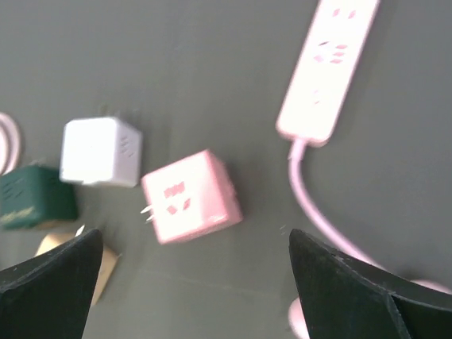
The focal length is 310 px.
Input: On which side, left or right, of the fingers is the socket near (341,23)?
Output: right
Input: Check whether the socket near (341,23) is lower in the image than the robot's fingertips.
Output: no
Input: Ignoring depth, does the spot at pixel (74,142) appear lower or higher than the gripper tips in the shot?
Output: higher
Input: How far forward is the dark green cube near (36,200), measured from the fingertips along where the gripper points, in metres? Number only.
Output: 0.108
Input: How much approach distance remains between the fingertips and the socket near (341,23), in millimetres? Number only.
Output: 198
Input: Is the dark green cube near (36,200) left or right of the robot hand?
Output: left
